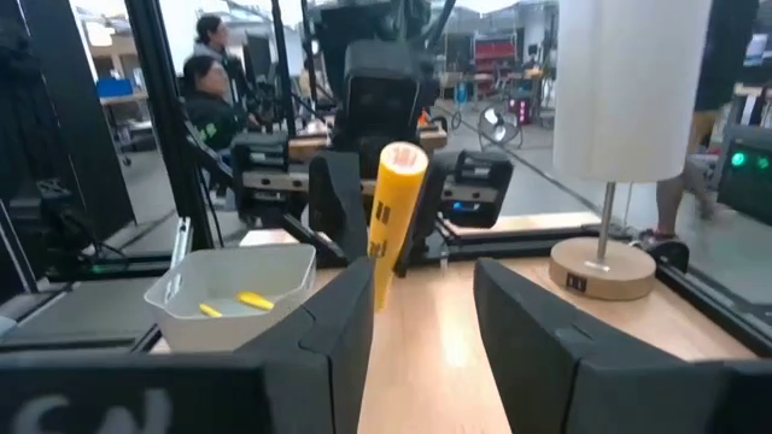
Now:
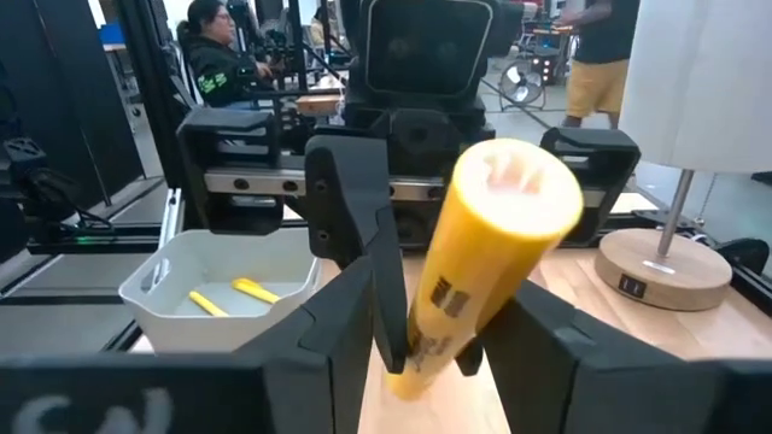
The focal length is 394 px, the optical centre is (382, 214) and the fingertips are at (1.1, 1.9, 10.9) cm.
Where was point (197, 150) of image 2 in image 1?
[238, 158]
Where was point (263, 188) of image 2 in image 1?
[280, 185]
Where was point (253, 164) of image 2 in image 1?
[273, 169]
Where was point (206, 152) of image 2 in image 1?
[243, 161]
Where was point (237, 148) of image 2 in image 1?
[261, 160]
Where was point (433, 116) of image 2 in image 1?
[385, 137]
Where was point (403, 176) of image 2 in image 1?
[369, 179]
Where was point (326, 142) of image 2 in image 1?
[322, 154]
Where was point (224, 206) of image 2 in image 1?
[249, 200]
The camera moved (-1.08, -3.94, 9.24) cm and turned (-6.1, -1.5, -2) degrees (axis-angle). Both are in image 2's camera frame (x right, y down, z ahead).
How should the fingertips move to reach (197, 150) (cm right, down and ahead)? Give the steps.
Same point in image 1: (238, 158)
Lens distortion: small
Corrected for the turn = (238, 158) rotated by (6.1, 1.5, 2) degrees = (249, 110)
Disparity in x = 249 − 197 = 52 px
Pixels from centre = 249 − 382 = -133 px
Depth = (focal length × move right − pixels from centre × move ahead) ÷ disparity = (394 × (-1.08) − (-133) × 9.24) ÷ 52 = (-425.52 − (-1228.92)) ÷ 52 = 803.4 ÷ 52 = 15.4 cm
Right of the camera = (x − centre x) × depth ÷ focal length = (197 − 382) × 15.4 ÷ 394 = -7.2 cm
Down from the camera = (y − centre y) × depth ÷ focal length = (150 − 214) × 15.4 ÷ 394 = -2.5 cm
From the fingertips = (right, down, depth) − fingertips = (-7.2, -2.5, 15.4) − (1.1, 1.9, 10.9) = (-8.3, -4.4, 4.5) cm
Between the fingers? no
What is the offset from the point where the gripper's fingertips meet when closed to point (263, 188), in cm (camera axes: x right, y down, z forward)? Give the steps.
Same point in image 1: (280, 185)
Lens distortion: small
Corrected for the turn = (280, 185) rotated by (6.1, 1.5, 2) degrees = (291, 139)
Disparity in y = 139 − 188 = -49 px
Pixels from centre = 139 − 214 = -75 px
Depth = (focal length × move down − pixels from centre × move ahead) ÷ disparity = (394 × (-3.94) − (-75) × 9.24) ÷ (-49) = (-1552.36 − (-693)) ÷ (-49) = -859.36 ÷ (-49) = 17.5 cm
Right of the camera = (x − centre x) × depth ÷ focal length = (263 − 382) × 17.5 ÷ 394 = -5.3 cm
Down from the camera = (y − centre y) × depth ÷ focal length = (188 − 214) × 17.5 ÷ 394 = -1.2 cm
From the fingertips = (right, down, depth) − fingertips = (-5.3, -1.2, 17.5) − (1.1, 1.9, 10.9) = (-6.4, -3.1, 6.6) cm
Between the fingers? no
